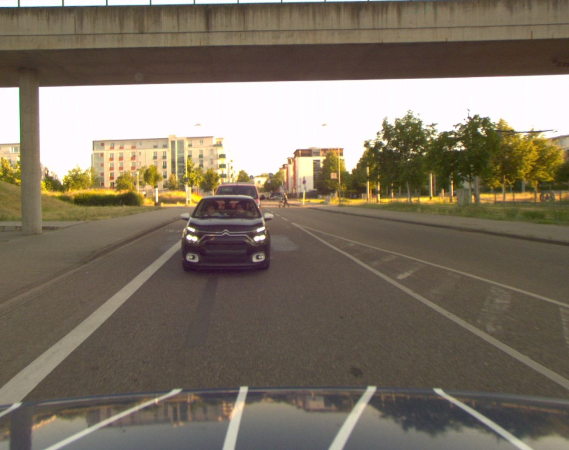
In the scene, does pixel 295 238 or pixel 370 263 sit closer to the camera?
pixel 370 263

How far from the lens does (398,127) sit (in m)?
31.5

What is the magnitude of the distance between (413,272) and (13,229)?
45.4 feet

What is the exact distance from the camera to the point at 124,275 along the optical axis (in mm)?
7413

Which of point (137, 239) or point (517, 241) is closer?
point (137, 239)

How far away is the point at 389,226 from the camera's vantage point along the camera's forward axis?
742 inches

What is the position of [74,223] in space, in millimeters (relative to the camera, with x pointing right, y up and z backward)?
(-9965, 80, -16792)

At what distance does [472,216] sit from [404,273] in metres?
15.2

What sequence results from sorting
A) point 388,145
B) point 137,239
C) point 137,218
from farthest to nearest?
1. point 388,145
2. point 137,218
3. point 137,239

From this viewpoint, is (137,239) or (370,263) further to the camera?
(137,239)

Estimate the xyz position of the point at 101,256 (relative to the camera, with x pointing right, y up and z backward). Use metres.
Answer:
(-4.49, -0.76, -8.80)

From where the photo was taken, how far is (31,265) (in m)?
7.84

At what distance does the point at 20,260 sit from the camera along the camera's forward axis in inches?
320

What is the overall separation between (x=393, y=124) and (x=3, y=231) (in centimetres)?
2807

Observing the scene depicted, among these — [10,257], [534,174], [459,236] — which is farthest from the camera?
[534,174]

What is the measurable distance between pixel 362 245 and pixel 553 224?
9.72 meters

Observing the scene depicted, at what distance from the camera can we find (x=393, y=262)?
898 centimetres

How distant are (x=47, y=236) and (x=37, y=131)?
11.8 ft

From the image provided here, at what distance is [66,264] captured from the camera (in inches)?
315

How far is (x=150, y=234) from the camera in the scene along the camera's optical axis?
1355 cm

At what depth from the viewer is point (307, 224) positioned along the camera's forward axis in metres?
19.3

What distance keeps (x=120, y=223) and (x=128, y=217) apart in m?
4.71

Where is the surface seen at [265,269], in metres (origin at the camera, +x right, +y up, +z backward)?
(-0.40, -0.79, -6.92)
